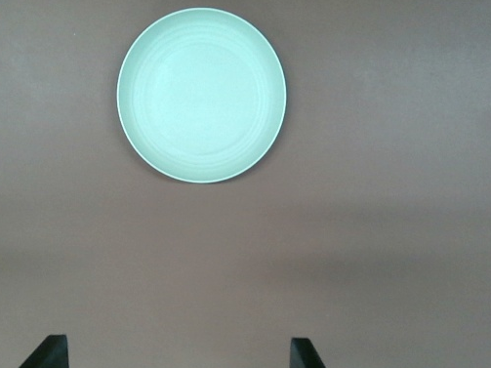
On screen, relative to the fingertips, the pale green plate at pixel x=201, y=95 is higher.
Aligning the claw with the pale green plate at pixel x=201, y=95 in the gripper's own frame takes 0.006 m right and 0.173 m up.
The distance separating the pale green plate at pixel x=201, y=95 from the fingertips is 0.418 m.
